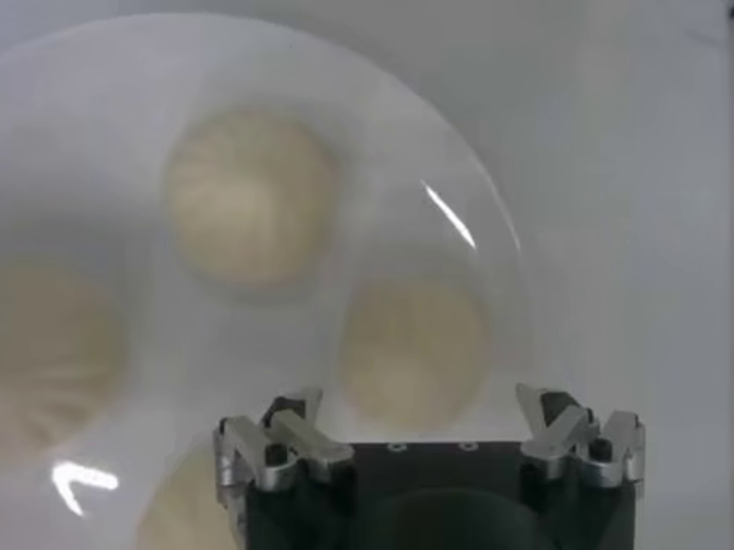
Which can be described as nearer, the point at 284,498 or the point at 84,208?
the point at 284,498

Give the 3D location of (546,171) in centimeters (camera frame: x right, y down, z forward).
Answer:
(11.5, -6.6, 31.0)

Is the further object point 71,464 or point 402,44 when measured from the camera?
point 402,44

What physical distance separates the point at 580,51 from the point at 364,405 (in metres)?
0.271

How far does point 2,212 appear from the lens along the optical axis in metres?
0.219

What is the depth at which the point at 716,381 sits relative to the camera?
0.337 m

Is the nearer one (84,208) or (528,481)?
(528,481)

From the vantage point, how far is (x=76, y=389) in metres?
0.228

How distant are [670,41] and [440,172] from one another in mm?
227

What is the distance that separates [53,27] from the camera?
0.792 ft

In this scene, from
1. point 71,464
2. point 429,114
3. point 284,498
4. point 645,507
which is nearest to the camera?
point 284,498

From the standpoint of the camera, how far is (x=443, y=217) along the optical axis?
10.83 inches

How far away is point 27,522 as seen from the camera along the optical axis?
0.722 ft

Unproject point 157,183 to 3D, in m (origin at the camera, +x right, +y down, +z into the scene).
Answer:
(-0.098, -0.043, 0.241)

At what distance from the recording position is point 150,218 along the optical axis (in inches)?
9.47

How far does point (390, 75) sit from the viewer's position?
285mm

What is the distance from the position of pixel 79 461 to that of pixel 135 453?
0.022m

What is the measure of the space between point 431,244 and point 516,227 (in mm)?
63

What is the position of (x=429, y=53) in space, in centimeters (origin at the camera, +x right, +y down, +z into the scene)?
(3.8, -13.2, 29.4)

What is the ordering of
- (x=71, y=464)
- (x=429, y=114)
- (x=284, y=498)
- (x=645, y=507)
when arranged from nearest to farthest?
(x=284, y=498) < (x=71, y=464) < (x=429, y=114) < (x=645, y=507)

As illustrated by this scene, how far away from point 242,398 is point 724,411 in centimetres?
33.3

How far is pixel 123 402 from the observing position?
235 millimetres

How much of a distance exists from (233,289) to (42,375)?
0.088 metres
